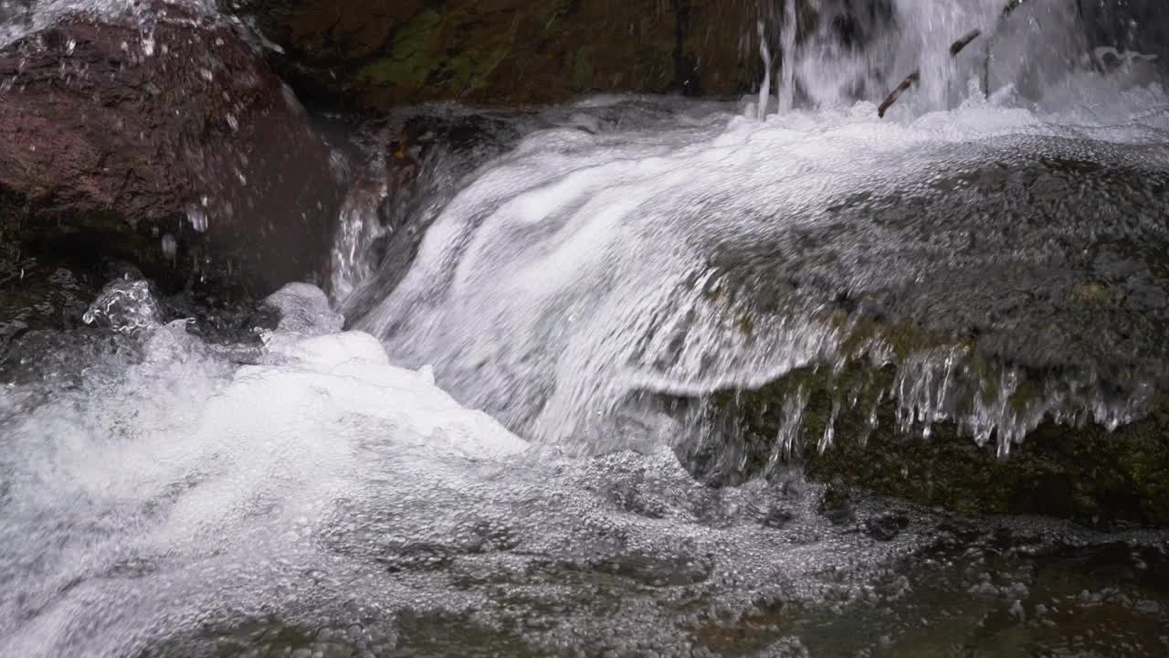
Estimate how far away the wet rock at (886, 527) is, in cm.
222.7
